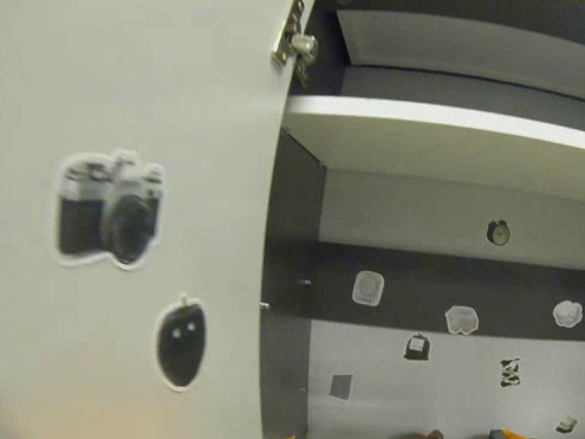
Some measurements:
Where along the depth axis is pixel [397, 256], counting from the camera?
~0.494 m.
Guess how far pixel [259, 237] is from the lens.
~0.239 m.
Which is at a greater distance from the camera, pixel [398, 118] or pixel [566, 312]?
Pixel [566, 312].
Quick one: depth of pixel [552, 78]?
~0.394 m.
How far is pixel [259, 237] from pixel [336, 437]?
~0.451 m.
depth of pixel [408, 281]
~0.490 m.
